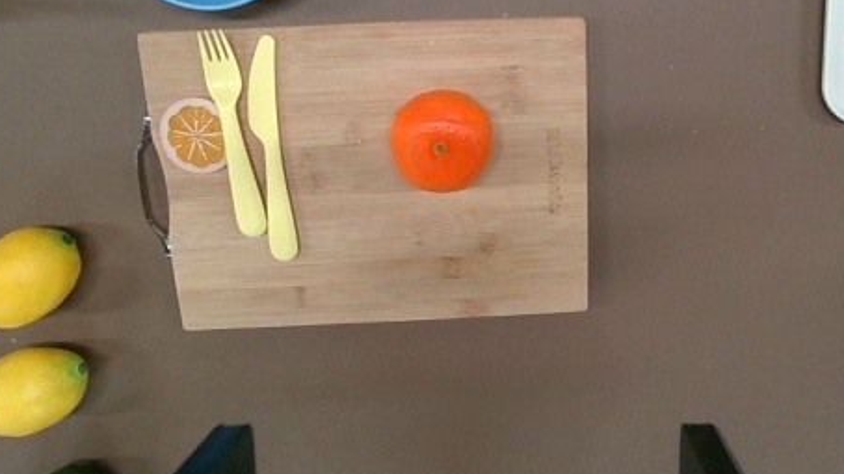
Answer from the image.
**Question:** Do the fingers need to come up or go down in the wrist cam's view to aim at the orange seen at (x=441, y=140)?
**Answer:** Up

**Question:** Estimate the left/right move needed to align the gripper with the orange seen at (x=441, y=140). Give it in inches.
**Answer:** 1.6 in to the left

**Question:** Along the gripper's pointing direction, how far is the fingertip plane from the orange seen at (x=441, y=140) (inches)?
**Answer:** ~13.2 in

